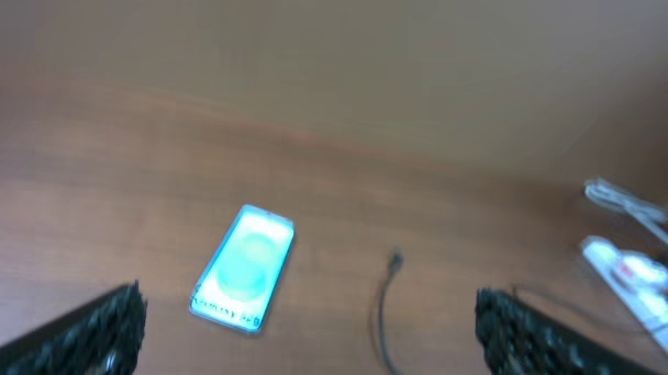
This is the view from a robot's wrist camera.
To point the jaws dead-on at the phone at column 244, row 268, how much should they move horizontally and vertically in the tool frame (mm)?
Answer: Left: 75 mm, then down: 171 mm
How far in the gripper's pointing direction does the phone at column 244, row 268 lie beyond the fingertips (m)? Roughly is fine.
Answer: About 0.22 m
